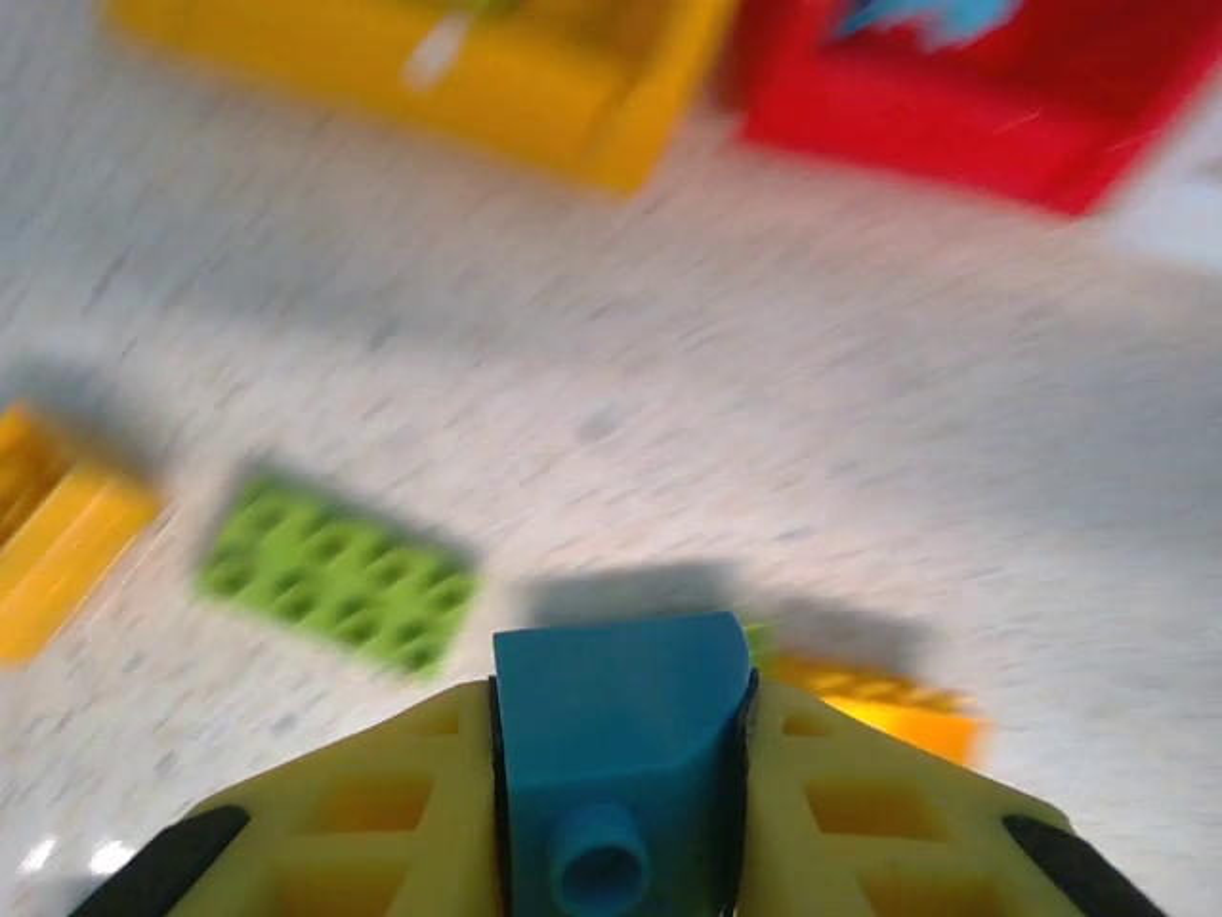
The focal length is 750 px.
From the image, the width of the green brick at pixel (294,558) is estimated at 0.031 meters.
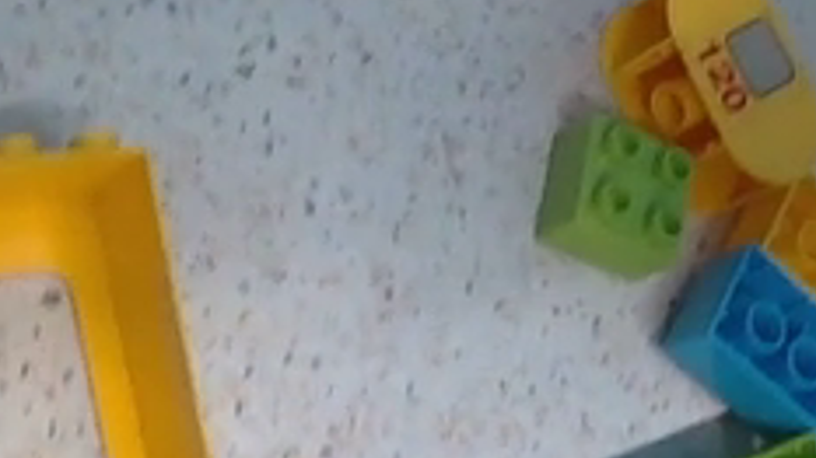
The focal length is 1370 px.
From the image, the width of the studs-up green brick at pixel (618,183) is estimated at 0.037 meters.
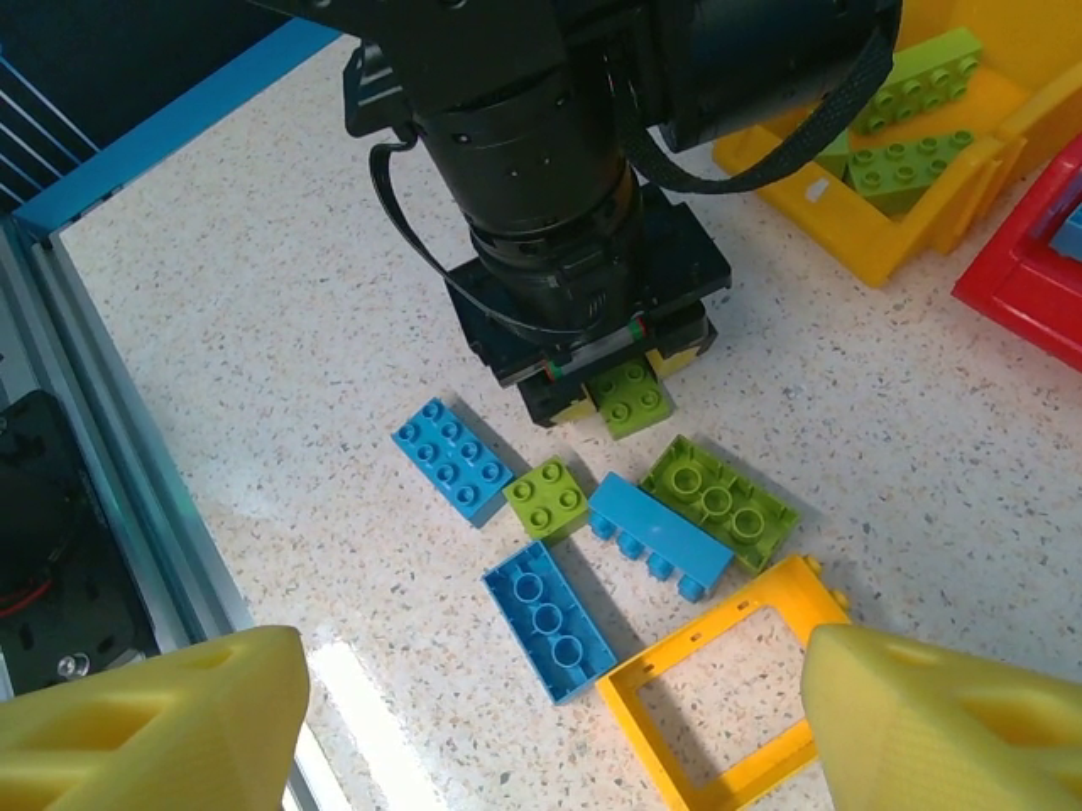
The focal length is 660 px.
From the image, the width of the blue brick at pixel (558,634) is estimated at 0.031 meters.
